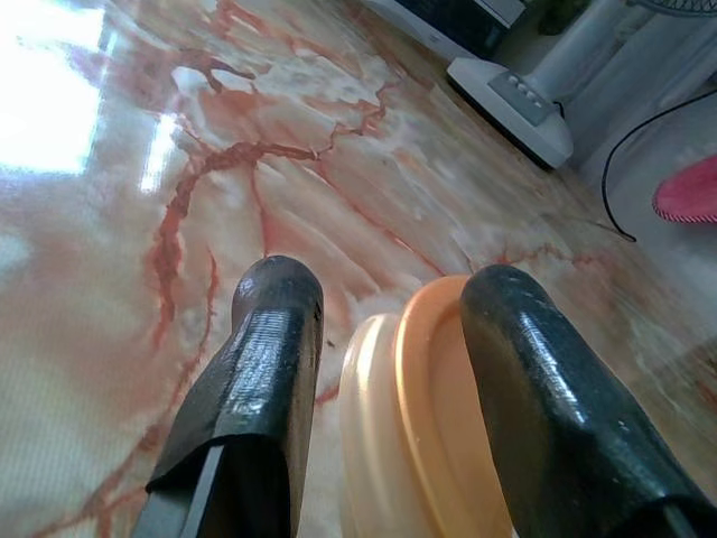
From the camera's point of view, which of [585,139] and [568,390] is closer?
[568,390]

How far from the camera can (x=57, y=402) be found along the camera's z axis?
116 mm

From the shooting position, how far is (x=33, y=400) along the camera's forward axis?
0.114 metres

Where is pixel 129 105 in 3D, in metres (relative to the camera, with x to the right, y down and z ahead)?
(-0.108, -0.076, 0.212)

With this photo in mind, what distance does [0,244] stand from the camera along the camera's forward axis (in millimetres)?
135

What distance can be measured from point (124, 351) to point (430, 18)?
2.886 ft

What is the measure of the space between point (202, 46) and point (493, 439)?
0.298m

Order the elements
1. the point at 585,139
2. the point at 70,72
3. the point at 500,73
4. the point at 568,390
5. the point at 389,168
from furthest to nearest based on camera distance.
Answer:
the point at 585,139, the point at 500,73, the point at 389,168, the point at 70,72, the point at 568,390

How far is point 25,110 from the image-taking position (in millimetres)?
174

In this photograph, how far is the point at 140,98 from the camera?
0.221 meters

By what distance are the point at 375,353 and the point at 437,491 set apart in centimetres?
3.8

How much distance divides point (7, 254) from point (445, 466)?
13.7 cm

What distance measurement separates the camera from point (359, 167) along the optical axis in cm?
30.8

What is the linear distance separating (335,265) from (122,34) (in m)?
0.175

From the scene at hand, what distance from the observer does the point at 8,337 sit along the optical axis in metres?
0.120

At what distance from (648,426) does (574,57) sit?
0.788 metres

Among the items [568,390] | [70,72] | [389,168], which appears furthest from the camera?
[389,168]

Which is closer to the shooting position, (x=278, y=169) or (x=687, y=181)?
(x=278, y=169)

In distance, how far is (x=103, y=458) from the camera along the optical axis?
0.374 ft

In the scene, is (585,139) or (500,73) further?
(585,139)

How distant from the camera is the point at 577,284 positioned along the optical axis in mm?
410

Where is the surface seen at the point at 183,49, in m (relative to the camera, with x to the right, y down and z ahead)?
(-0.108, -0.133, 0.275)

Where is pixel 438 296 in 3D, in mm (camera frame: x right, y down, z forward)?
(24, 9, 140)
